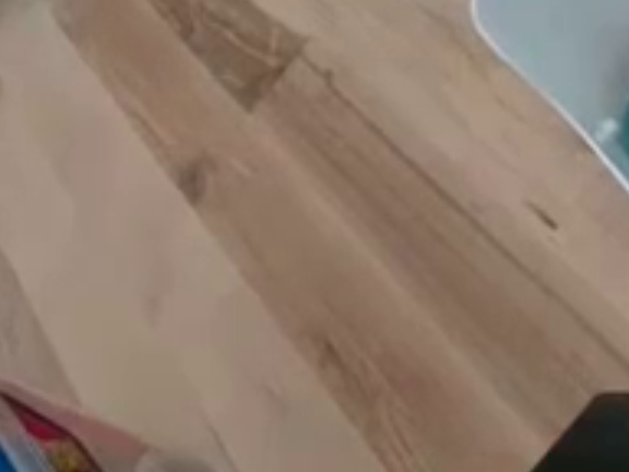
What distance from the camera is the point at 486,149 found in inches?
14.42

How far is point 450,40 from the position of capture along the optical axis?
0.40 metres

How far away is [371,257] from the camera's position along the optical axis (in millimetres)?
382

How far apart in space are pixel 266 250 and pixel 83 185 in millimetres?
135

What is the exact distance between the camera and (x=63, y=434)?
327mm

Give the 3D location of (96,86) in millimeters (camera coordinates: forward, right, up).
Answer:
(548, -100, 71)

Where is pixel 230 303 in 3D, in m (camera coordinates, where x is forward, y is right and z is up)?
(0.422, -0.029, -0.026)

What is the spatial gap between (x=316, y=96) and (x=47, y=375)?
165 mm

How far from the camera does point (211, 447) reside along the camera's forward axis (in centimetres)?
39.9

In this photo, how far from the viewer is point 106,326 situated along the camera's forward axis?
0.47m

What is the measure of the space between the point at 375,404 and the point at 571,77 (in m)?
0.13

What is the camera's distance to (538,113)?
1.169 ft

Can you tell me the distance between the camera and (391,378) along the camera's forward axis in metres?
0.35

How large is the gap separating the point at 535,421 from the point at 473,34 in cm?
15.3

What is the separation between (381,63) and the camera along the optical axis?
1.372ft

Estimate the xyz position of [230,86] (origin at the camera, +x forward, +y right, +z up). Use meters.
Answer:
(0.476, -0.033, 0.064)
